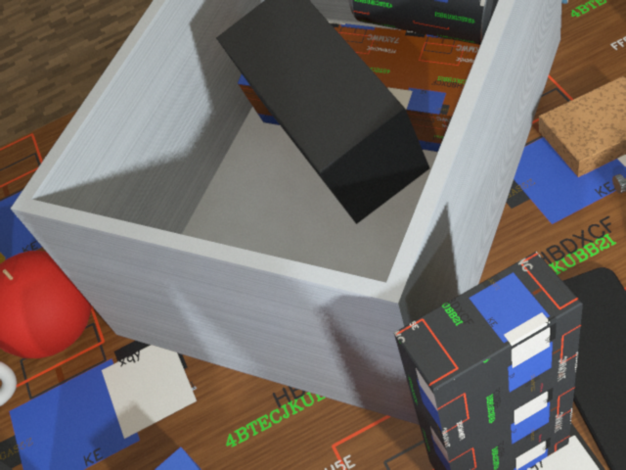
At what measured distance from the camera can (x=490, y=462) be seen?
0.496 metres

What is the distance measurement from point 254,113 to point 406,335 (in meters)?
0.410

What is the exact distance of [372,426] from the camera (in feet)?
1.895

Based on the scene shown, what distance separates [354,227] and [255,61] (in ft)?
0.528

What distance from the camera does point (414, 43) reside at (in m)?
0.670

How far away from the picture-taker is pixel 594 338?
1.875ft

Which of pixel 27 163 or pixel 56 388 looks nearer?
pixel 56 388

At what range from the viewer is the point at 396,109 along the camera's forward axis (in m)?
0.542

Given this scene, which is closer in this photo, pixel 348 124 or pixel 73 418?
pixel 348 124

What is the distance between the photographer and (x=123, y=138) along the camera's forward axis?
23.87 inches

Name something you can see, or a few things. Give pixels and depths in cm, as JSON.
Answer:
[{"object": "box", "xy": [327, 103], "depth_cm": 56.0}]

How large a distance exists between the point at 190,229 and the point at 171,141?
82 millimetres

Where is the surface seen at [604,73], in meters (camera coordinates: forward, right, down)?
(0.713, 0.249, -0.137)

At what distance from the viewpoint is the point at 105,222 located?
0.506 m

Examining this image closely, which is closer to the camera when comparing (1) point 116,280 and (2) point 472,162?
(2) point 472,162

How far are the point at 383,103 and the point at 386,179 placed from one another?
0.234ft

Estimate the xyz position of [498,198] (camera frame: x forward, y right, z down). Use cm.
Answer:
(62.8, 13.9, -2.7)

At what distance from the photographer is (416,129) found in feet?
2.212
